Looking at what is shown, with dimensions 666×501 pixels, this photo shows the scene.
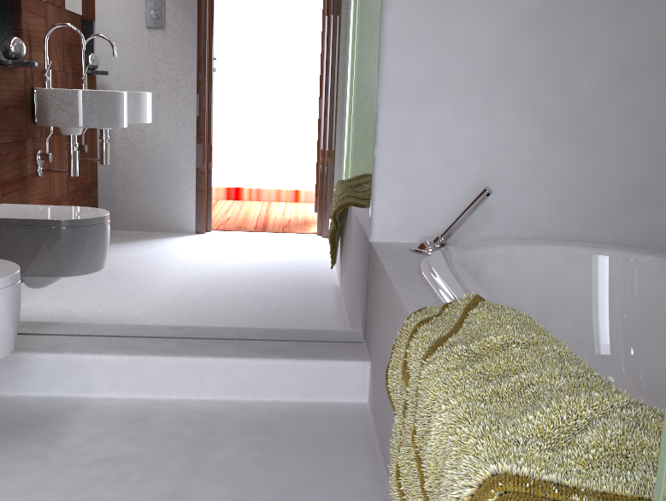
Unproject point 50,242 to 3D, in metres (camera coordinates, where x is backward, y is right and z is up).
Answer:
(-2.27, -0.85, 0.02)

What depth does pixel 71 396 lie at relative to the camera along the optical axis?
2.20 m

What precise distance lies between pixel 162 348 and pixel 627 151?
60.5 inches

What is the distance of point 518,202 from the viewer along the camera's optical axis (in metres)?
2.34

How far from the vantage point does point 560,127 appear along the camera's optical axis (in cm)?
230

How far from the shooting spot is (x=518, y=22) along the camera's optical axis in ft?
7.34

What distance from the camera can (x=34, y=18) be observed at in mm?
2143

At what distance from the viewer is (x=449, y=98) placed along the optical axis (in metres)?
2.27

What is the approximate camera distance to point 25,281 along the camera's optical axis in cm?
229

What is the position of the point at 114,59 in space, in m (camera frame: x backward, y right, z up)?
(-2.18, -0.63, 0.55)

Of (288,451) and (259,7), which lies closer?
(288,451)

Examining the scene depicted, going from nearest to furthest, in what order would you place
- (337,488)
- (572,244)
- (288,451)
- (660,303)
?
(337,488)
(288,451)
(660,303)
(572,244)

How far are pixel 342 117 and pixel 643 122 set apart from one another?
3.03 feet

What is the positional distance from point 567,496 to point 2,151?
1.93 meters

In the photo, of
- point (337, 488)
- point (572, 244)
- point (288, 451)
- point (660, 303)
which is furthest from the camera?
point (572, 244)

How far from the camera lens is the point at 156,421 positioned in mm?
2059

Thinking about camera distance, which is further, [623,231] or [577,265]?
[623,231]

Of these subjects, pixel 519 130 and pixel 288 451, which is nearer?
pixel 288 451

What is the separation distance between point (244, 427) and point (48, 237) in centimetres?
83

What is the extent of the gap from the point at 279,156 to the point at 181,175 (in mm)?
295

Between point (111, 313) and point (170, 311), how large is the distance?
0.18 meters

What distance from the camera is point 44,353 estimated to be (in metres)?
2.18

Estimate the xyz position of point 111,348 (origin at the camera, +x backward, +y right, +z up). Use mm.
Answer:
(-2240, -654, -290)
